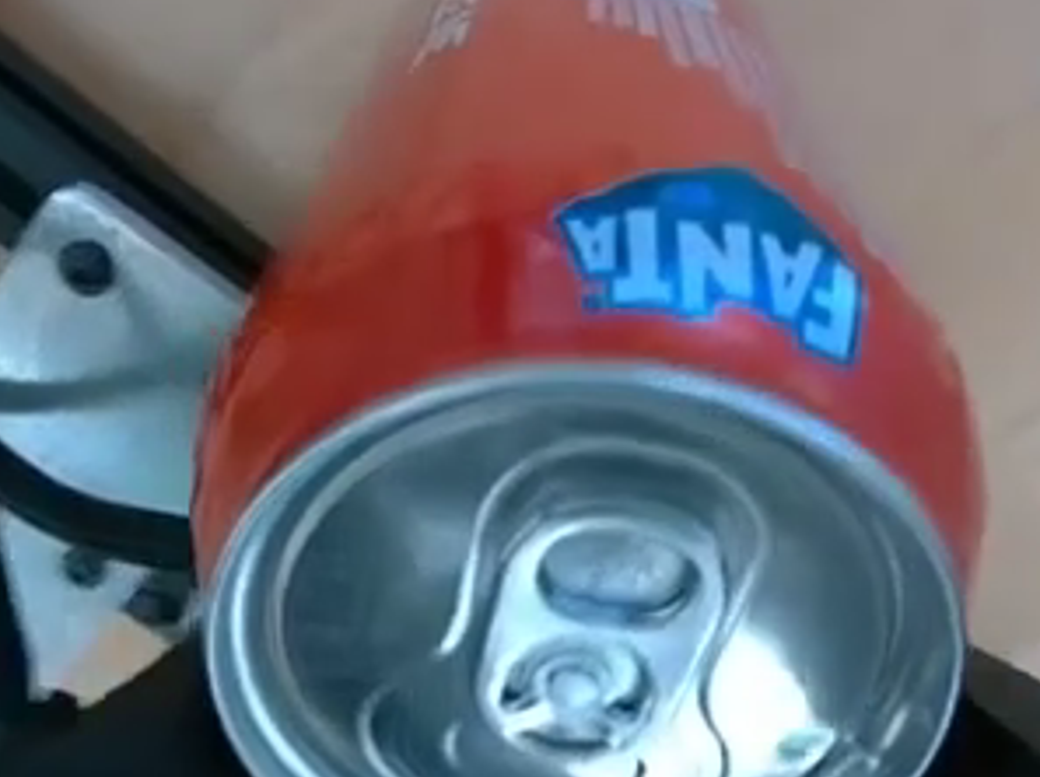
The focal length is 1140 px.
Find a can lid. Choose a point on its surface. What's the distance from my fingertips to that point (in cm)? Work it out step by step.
Where the fingertips would meet: pixel (528, 671), depth: about 11.0 cm
Can lid: pixel (590, 638), depth: about 7.1 cm
Forward = object depth - fingertip depth = 7.1 - 11.0 = -3.9 cm
Right of the fingertips: about 0.0 cm
Down from the fingertips: about -0.9 cm
Straight-line distance = sqrt(forward^2 + right^2 + down^2) = sqrt((-3.9)^2 + 0.0^2 + (-0.9)^2) = 4.0 cm
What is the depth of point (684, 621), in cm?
7.0
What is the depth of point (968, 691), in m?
0.086
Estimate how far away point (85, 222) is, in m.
0.179
